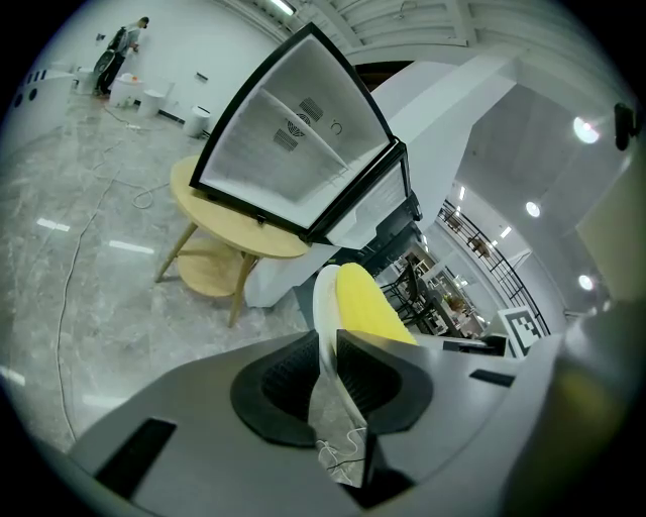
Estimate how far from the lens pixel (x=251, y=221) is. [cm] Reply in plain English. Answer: Approximately 43.1 cm.
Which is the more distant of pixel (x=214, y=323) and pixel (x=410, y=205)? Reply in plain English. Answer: My answer is pixel (x=410, y=205).
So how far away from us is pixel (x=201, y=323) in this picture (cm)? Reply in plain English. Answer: Its depth is about 68.2 cm.
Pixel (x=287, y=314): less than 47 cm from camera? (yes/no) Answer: no
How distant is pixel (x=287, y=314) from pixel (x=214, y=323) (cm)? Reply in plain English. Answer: I get 46.7 cm.
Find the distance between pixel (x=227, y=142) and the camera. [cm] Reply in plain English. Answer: Roughly 38.6 cm.
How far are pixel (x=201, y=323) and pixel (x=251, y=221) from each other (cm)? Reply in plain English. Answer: Roughly 71.6 cm.
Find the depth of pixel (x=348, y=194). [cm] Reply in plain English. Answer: 49.7 cm from the camera.
